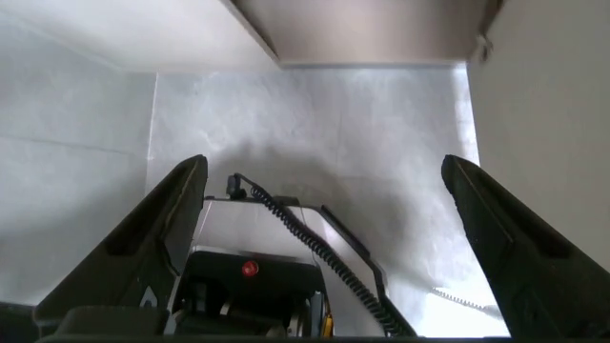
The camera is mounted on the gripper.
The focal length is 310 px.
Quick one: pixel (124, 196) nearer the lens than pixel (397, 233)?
No

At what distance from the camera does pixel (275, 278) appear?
54.2 cm

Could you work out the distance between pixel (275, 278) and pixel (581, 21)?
49.8 cm

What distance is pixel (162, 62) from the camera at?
70.7 cm

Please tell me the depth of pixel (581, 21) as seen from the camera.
24.5 cm

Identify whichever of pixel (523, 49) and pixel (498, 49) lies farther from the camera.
Pixel (498, 49)

